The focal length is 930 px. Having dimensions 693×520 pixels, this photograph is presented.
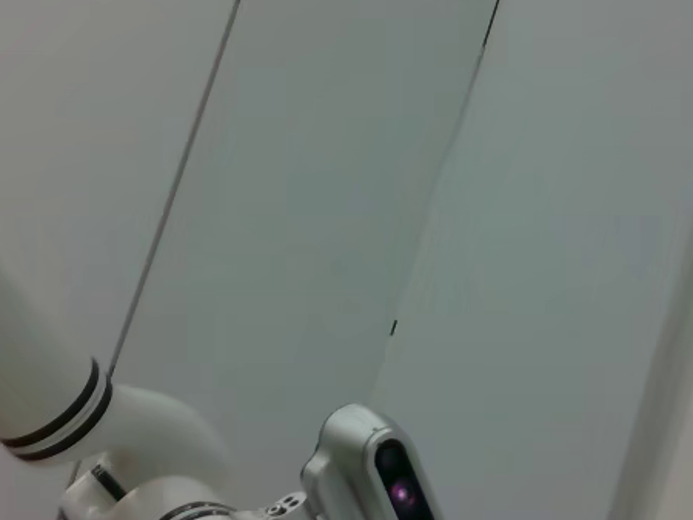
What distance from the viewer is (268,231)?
4.340 ft

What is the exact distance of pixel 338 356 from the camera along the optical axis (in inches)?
51.99

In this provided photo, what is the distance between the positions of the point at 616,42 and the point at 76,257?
2.592 feet

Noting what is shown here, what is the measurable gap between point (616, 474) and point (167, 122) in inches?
30.47

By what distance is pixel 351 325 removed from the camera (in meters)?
1.32

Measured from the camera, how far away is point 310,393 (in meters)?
1.32

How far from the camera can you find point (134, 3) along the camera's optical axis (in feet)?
4.33

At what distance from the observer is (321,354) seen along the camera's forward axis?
52.01 inches

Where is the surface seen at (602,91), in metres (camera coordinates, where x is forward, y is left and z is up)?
(1.227, -0.338, 0.223)

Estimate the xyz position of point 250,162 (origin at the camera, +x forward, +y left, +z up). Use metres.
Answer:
(1.325, 0.135, 0.137)

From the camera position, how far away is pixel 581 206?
48.14 inches

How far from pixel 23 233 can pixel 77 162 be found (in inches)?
4.83

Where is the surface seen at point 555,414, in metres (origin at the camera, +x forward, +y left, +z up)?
(1.215, -0.276, -0.205)

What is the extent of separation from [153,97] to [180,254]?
0.22 metres

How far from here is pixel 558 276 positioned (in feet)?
4.01

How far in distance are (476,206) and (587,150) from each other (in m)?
0.16

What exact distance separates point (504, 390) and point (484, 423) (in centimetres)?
5.2

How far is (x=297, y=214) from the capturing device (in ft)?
4.33
